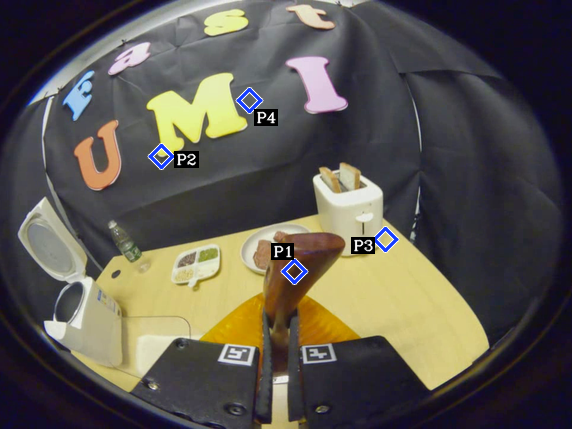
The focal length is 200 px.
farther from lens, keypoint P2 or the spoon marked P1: Keypoint P2.
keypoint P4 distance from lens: 57.4 cm.
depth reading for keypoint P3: 44.2 cm.
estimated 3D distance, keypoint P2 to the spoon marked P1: 75.4 cm.
